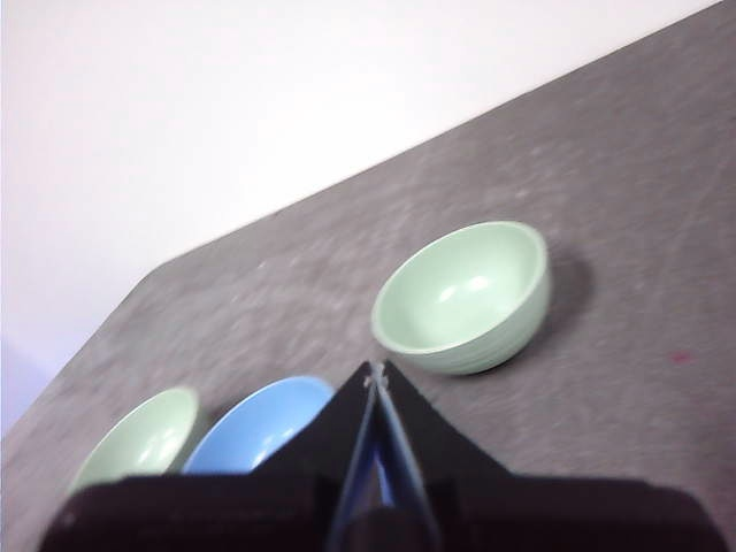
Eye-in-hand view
Point to the blue bowl, then give the depth in centimeters.

column 270, row 420, 40.7 cm

Determine whether the point at column 140, row 339 is positioned farther from the camera than the point at column 100, row 159. True or false?

false

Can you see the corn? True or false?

false

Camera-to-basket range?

not found

